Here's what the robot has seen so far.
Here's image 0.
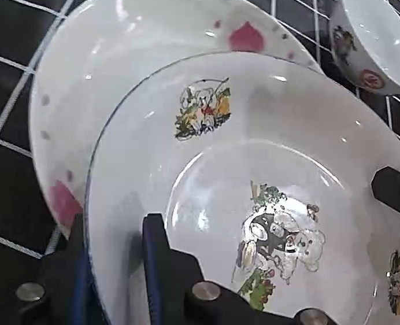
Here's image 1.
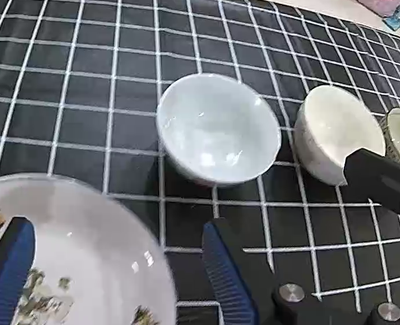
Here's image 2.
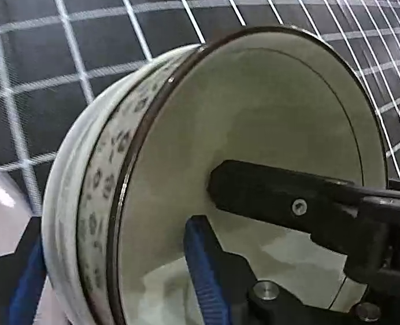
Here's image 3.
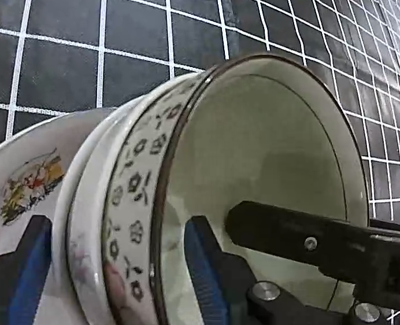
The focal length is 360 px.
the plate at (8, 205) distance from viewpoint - 12.6 cm.
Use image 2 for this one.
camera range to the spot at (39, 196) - 18.7 cm.
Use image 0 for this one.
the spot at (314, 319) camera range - 7.5 cm.
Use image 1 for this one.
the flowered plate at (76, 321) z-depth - 22.1 cm.
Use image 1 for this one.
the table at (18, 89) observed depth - 32.7 cm.
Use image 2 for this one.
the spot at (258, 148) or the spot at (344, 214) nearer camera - The spot at (344, 214).
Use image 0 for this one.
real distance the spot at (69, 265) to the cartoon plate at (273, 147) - 12.4 cm.
